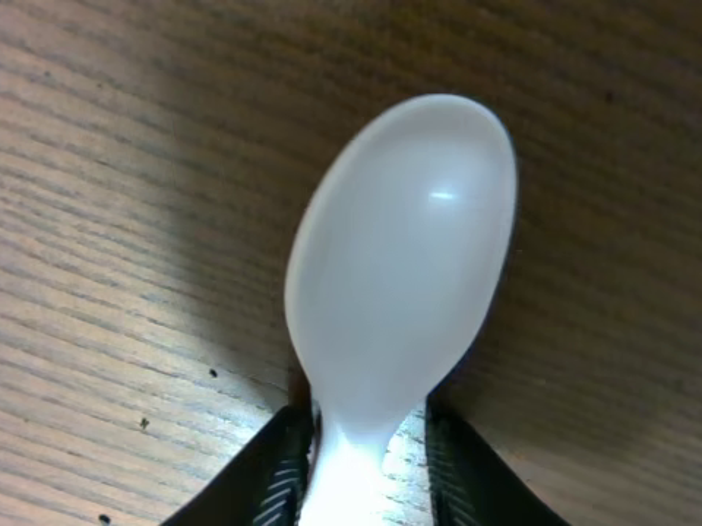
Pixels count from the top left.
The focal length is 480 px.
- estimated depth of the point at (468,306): 81 mm
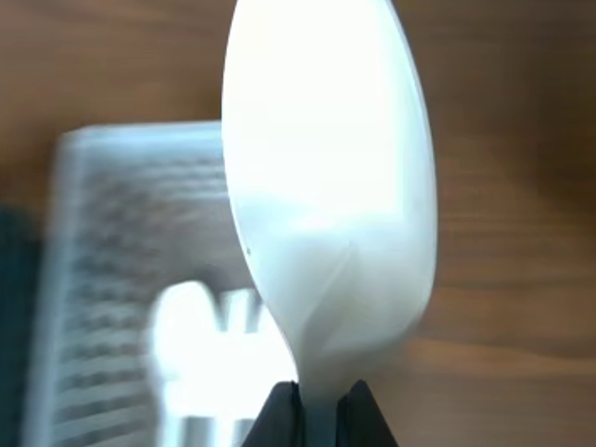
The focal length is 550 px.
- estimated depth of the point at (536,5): 308 mm
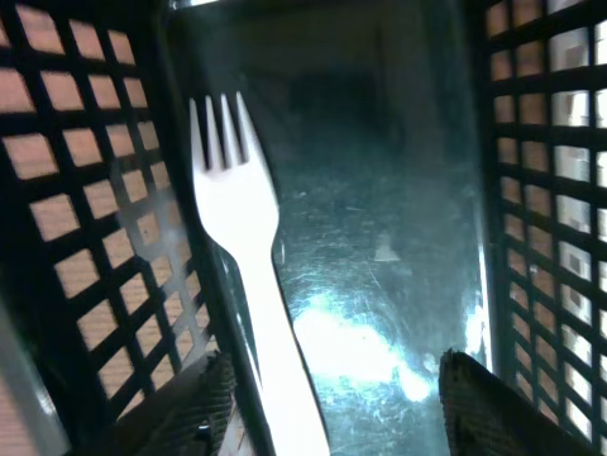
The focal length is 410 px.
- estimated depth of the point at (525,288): 128 mm
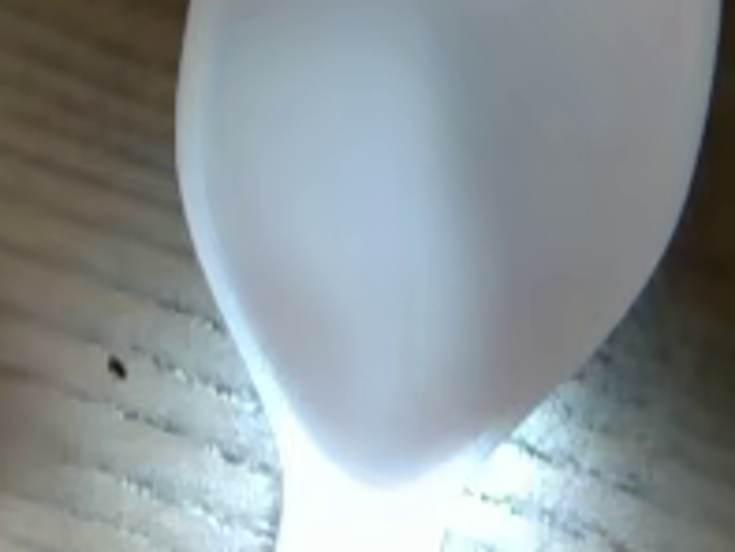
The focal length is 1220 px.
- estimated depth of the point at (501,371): 83 mm
